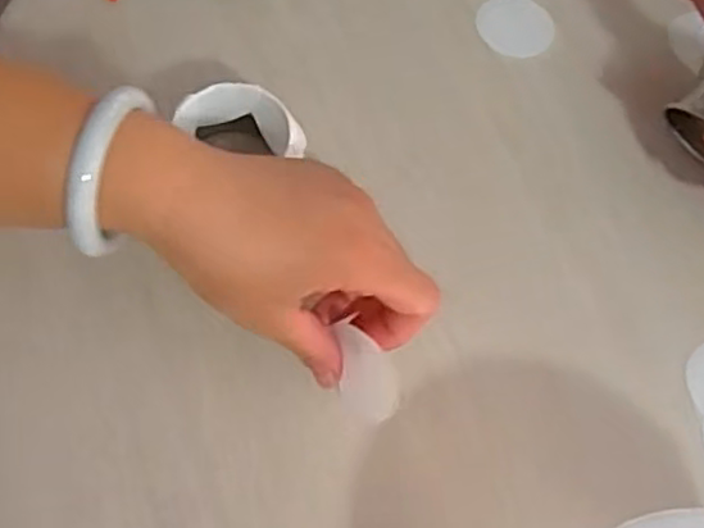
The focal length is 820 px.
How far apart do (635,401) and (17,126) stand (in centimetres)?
33.1

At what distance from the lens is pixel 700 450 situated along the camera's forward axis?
0.434m

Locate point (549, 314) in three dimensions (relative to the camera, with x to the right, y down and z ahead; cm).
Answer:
(10.5, 2.6, 46.0)

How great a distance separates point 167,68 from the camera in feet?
1.599

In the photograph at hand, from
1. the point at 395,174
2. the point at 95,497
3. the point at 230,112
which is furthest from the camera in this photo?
the point at 395,174

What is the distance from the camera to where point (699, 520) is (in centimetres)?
32.9

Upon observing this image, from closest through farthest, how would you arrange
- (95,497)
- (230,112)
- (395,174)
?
(95,497)
(230,112)
(395,174)

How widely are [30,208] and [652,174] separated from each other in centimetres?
34.9

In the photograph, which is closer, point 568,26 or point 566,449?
point 566,449

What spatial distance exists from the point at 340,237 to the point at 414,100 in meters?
0.186

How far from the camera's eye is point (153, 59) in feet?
1.601

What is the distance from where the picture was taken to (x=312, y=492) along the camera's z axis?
40.9cm

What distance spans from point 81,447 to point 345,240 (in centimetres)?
17.3

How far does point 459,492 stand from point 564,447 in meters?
0.059

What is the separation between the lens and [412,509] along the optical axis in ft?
1.354

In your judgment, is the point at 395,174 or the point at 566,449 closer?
the point at 566,449

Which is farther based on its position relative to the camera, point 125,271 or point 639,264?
point 639,264

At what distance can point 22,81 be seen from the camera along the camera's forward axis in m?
0.345

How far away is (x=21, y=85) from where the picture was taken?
0.343 m

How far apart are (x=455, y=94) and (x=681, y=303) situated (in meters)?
0.172

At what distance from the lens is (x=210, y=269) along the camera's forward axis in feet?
1.151

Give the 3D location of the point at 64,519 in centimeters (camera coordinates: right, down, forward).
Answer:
(-13.6, 11.9, 39.1)

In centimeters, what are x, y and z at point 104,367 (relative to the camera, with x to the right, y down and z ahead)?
(-12.6, 5.2, 41.5)
